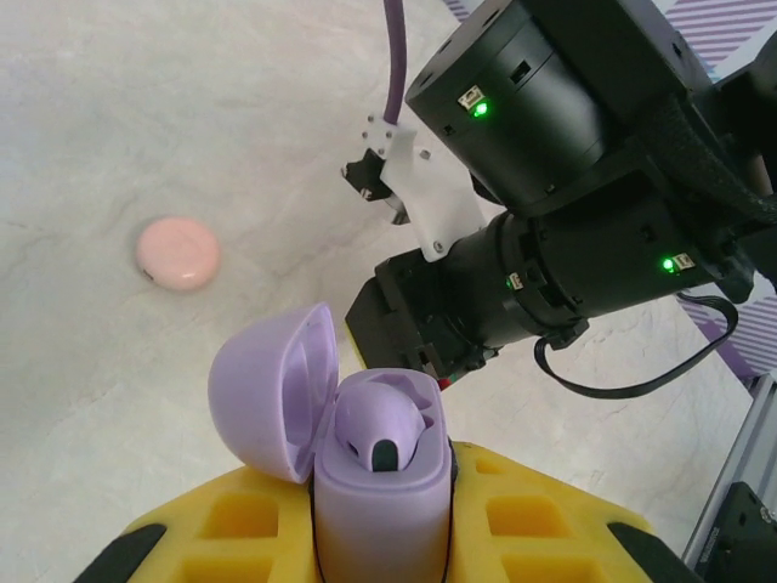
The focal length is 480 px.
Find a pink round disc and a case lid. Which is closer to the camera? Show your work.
Pink round disc: pixel (177, 254), depth ~ 29.4 cm
Case lid: pixel (273, 389), depth ~ 6.4 cm
Depths: 6.4 < 29.4
Closer to the camera: case lid
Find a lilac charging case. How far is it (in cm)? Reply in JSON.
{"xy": [378, 528], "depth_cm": 6.1}
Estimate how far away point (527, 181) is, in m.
0.155
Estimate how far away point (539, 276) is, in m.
0.191
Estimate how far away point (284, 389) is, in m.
0.071
